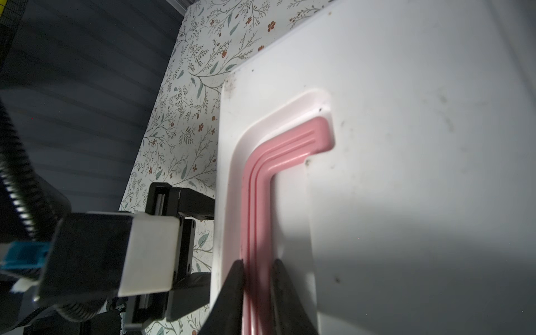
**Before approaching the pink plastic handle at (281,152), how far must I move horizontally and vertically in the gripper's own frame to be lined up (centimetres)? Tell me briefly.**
Move 1.4 centimeters right and 4.8 centimeters up.

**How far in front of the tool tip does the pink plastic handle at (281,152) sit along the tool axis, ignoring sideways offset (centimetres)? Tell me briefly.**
2.9 centimeters in the pointing direction.

